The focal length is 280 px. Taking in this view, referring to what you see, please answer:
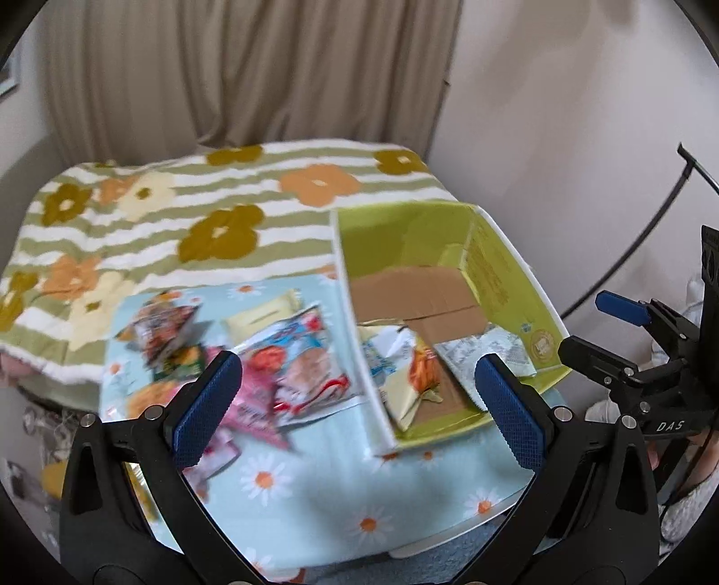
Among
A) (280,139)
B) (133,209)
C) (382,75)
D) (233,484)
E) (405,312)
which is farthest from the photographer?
(280,139)

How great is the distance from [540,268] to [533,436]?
37.01 inches

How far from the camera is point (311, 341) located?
304 millimetres

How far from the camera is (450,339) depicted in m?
0.40

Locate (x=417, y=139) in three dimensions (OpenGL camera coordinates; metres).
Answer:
(0.313, 0.744, -1.360)

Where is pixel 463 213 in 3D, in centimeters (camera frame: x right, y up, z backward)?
(17.4, 10.4, -43.6)

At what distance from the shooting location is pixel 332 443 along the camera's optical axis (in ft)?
0.96

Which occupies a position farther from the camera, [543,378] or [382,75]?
[382,75]

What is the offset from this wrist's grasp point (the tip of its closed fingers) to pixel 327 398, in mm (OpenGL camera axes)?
(-37, -105, -163)

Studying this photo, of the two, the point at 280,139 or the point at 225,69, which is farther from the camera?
the point at 280,139

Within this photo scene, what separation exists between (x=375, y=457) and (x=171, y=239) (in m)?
0.80

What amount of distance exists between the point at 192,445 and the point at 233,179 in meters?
1.08

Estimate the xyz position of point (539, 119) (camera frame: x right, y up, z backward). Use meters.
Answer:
(0.609, 0.531, -0.679)

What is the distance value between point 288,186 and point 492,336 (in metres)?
0.86

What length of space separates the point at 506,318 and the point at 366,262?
9.43 inches

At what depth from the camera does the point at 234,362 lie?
0.335 feet

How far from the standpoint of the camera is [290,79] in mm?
1060

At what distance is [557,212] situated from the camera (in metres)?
0.71

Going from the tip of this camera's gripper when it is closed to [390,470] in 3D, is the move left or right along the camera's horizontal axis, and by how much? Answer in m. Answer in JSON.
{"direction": "right", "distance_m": 0.037}

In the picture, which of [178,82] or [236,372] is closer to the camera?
[236,372]

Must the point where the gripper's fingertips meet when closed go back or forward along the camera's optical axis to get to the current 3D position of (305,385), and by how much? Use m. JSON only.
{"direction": "forward", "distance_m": 0.140}

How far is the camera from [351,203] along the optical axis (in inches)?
36.30

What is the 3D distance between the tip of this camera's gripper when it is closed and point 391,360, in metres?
0.17

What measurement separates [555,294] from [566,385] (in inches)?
11.95

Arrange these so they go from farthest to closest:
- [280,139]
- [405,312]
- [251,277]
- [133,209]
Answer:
[280,139] → [133,209] → [251,277] → [405,312]

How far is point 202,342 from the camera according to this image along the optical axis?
352 millimetres

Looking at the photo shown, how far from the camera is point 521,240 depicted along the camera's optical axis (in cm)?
88.6
